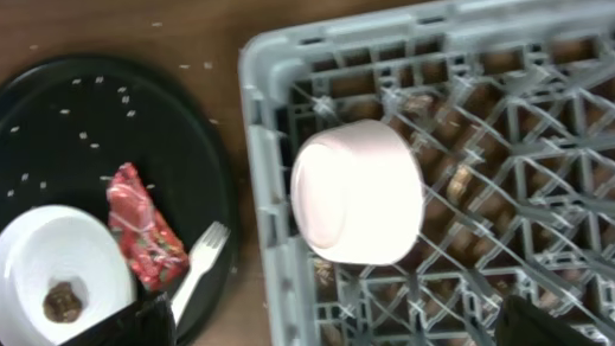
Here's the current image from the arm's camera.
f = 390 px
- the red wrapper offset from gripper (L/R): Left: 193 millimetres
- the fork lateral side: Left
- TCP to the fork along tool axis: 262 millimetres
